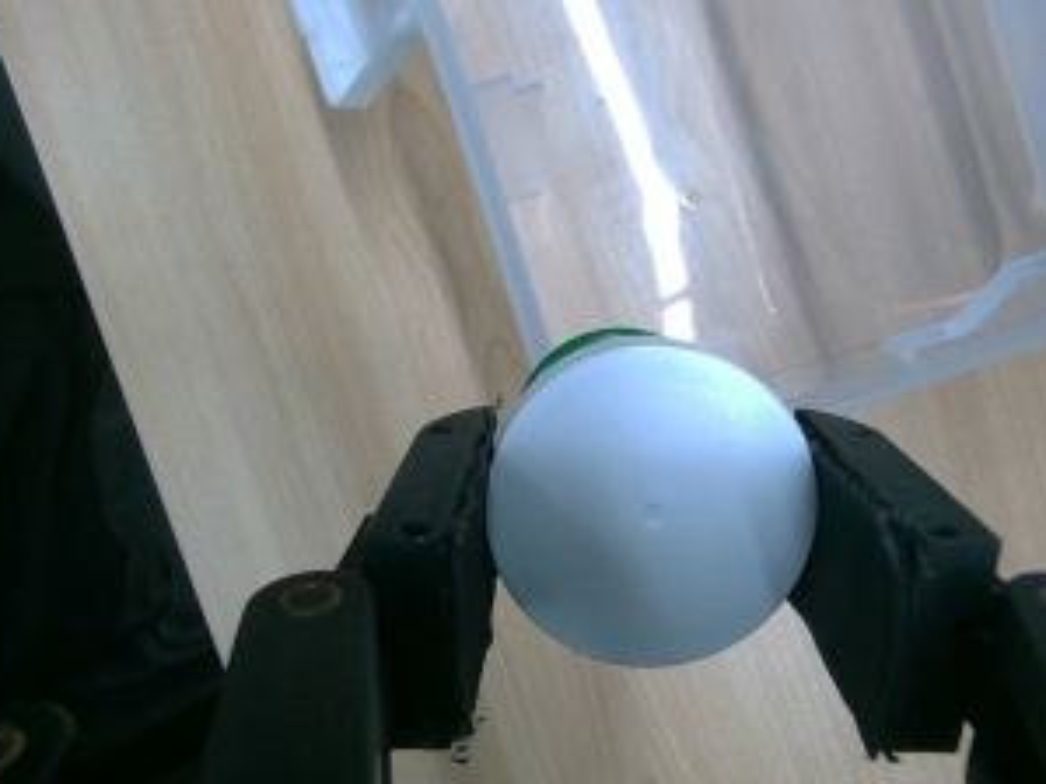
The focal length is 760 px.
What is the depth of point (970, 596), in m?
0.070
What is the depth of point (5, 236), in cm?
30.8
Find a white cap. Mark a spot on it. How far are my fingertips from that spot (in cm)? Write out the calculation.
Where the fingertips would meet: pixel (636, 463), depth ≈ 11.2 cm
White cap: pixel (652, 470), depth ≈ 8.6 cm
Ahead = object depth - fingertip depth = 8.6 - 11.2 = -2.6 cm
Right of the fingertips ≈ 0.0 cm
Down from the fingertips ≈ -0.1 cm
Distance = √(ahead² + right² + down²) = √((-2.6)² + 0.0² + (-0.1)²) = 2.6 cm
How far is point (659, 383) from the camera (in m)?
0.087
